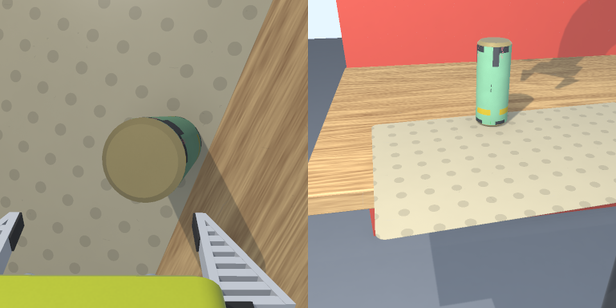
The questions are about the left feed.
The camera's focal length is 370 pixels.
(1) Would you say the can at pixel (150,156) is behind the surface at (187,242), depth-wise, from the camera's view? Reply YES or NO.
Solution: NO
(2) Would you say the surface at (28,240) is behind the surface at (279,213), depth-wise, from the camera's view? Reply YES or NO.
Solution: YES
(3) At what distance from the camera does the surface at (162,97) appear?
Solution: 34.9cm
(4) Now find how far the surface at (187,242) is from the can at pixel (150,156).
Solution: 16.8cm
(5) Work out how far the surface at (162,97) is from the surface at (18,135).
Solution: 16.0cm
(6) How far away from the viewer does the surface at (18,135) sit?
Solution: 38.4cm
(7) What's the range from the camera to the surface at (179,61)?
Solution: 34.3cm
